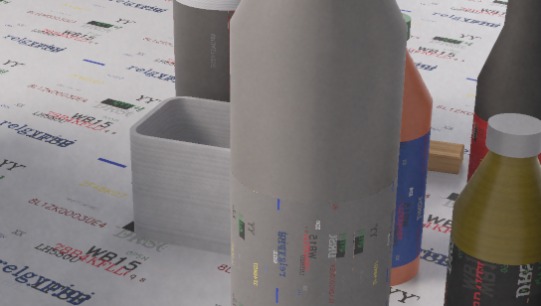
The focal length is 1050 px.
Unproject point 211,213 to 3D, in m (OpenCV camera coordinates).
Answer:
(-0.043, 0.044, 0.760)

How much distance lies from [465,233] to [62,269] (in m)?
0.316

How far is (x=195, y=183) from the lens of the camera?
75.4cm

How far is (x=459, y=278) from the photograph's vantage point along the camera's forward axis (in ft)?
1.899

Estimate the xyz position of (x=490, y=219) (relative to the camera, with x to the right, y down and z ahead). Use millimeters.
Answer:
(117, 35, 555)

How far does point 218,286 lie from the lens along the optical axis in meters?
0.730

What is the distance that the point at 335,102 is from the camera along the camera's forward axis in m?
0.488

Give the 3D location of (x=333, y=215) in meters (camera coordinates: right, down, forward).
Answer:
(0.031, 0.031, 0.513)

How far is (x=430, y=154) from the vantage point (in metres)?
0.899

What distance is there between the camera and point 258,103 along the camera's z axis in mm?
500

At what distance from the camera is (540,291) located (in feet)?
1.879

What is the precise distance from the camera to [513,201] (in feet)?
1.811

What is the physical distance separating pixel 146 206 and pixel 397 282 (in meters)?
0.193

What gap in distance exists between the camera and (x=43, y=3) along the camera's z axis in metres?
1.351
